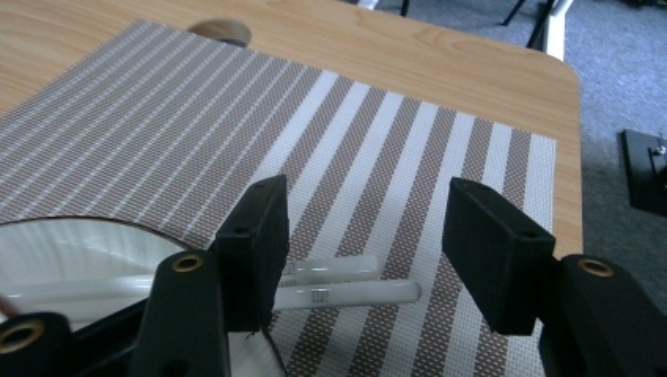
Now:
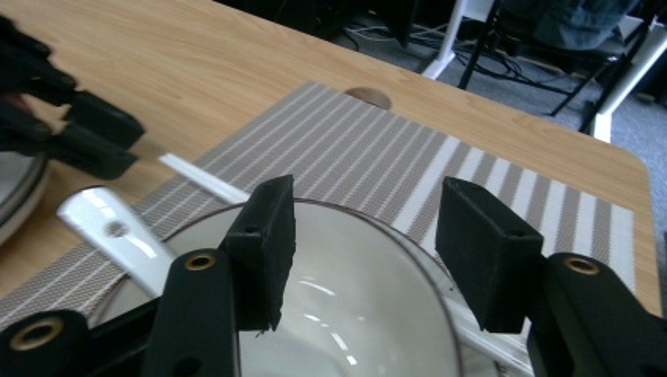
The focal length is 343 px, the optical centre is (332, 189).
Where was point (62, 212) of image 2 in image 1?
out of view
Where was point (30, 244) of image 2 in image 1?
out of view
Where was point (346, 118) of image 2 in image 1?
[184, 66]
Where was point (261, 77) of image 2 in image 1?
[70, 23]
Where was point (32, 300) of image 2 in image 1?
out of view
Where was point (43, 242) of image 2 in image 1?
out of view
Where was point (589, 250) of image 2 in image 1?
hidden
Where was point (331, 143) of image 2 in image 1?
[155, 107]
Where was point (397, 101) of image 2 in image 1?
[259, 32]
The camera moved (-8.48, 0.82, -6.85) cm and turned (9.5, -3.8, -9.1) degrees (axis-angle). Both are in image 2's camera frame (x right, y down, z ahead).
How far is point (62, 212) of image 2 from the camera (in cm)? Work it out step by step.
Same point in image 1: out of view, so can't triangulate
Depth: about 11.4 cm
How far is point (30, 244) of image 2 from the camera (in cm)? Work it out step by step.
Same point in image 1: out of view, so can't triangulate
Depth: about 20.2 cm
